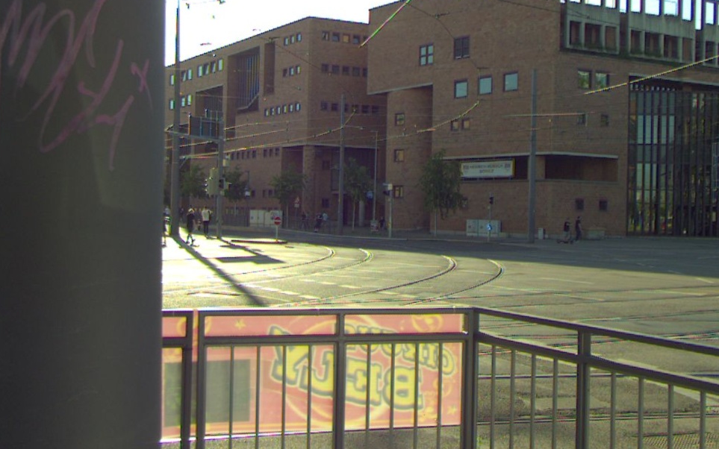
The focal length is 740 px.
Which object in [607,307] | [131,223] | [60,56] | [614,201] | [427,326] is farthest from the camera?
[614,201]

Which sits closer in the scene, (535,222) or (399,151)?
(535,222)

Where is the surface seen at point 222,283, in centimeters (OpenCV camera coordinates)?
(-270, 111, 1432)

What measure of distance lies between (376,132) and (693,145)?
101 feet

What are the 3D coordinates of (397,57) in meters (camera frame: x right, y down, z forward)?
(3.46, -15.21, 69.80)

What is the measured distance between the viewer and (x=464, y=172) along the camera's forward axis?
2755 inches

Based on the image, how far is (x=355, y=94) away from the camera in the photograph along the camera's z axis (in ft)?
257

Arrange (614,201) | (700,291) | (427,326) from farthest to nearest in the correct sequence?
(614,201) > (700,291) > (427,326)

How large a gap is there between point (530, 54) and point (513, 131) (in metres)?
6.04

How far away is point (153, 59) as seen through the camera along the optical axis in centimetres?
184

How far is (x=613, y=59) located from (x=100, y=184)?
212ft

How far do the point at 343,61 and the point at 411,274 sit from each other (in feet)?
206

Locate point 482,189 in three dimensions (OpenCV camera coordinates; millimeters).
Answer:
(10167, -2863, 62756)

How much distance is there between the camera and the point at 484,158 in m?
62.9

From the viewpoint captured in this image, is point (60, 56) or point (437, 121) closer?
point (60, 56)

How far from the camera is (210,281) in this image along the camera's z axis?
14.5 metres

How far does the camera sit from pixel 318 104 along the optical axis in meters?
76.6

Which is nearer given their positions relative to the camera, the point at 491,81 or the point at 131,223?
the point at 131,223

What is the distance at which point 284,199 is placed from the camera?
74180 millimetres

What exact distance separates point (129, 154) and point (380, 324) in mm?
8193

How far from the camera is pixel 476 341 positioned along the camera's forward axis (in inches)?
348

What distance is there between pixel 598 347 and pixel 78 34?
8031 millimetres

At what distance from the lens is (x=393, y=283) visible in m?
15.3
